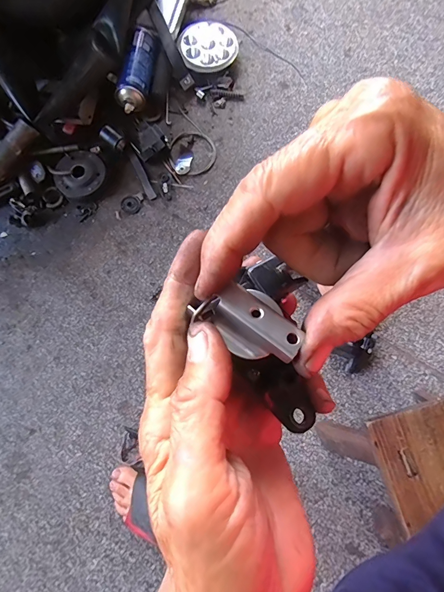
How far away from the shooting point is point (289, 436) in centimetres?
63.1

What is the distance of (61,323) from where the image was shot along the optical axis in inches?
26.72

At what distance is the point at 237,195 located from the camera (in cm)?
11.6

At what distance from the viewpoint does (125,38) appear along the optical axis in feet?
2.363

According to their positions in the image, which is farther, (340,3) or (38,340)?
(340,3)

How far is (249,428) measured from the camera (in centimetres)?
17.6

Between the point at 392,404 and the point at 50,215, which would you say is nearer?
the point at 392,404

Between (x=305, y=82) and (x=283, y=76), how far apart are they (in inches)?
2.08

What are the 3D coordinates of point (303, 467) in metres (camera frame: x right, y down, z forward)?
(0.144, 0.303, 0.618)

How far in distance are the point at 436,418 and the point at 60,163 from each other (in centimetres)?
78.4

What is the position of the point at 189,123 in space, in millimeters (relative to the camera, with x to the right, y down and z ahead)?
(-72, -377, 768)

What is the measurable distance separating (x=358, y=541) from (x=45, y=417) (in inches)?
23.12

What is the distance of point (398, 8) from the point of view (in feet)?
2.707

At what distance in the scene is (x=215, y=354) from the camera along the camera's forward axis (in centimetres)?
12.6

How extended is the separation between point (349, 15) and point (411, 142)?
974mm

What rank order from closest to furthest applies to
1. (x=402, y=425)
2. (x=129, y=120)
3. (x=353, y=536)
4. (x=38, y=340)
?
(x=402, y=425) → (x=353, y=536) → (x=38, y=340) → (x=129, y=120)

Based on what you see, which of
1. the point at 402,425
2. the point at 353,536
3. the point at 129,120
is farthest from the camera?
the point at 129,120

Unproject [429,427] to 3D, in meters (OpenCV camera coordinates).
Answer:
(0.269, 0.171, 0.455)

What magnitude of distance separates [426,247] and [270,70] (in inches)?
33.22

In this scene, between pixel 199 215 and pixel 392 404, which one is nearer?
pixel 392 404

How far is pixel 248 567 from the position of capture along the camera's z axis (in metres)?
0.111

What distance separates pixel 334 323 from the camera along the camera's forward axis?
123mm

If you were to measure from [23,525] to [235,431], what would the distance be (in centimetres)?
65.0
